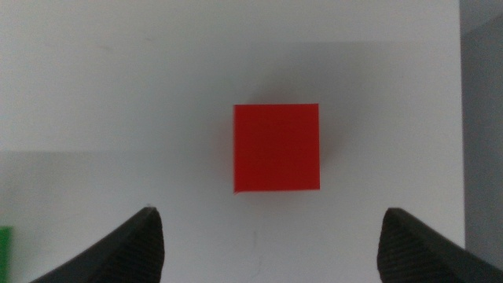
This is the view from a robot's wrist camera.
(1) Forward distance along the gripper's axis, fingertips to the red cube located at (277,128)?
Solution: Looks like 99 millimetres.
